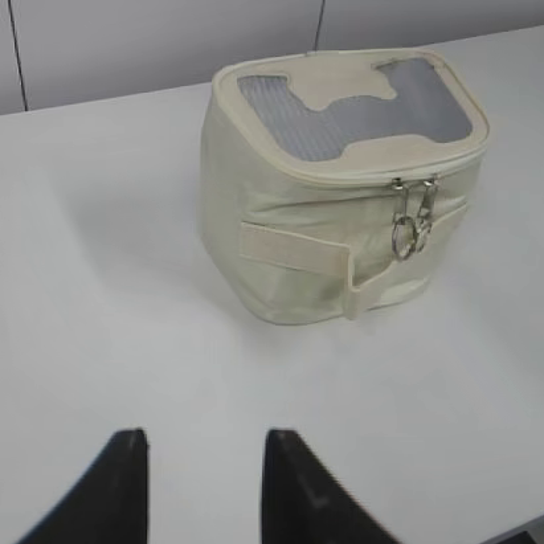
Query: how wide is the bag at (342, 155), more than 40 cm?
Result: no
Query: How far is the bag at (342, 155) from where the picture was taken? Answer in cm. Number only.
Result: 39.4
